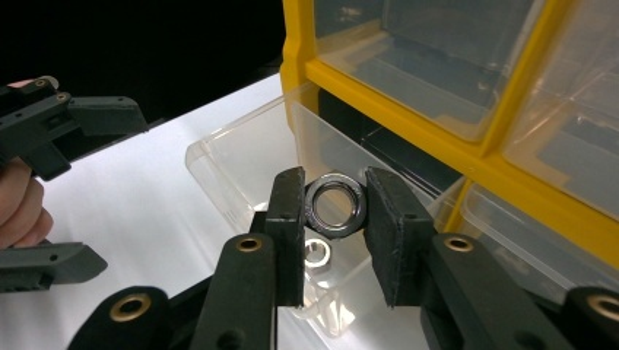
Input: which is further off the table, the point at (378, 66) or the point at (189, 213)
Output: The point at (378, 66)
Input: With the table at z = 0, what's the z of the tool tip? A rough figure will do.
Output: 0.13 m
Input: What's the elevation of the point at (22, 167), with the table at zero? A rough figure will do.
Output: 0.09 m
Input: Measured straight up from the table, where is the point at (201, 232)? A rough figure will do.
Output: 0.00 m
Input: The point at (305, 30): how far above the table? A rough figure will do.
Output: 0.14 m
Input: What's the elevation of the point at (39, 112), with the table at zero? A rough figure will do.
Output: 0.12 m
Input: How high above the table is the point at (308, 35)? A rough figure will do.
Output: 0.14 m
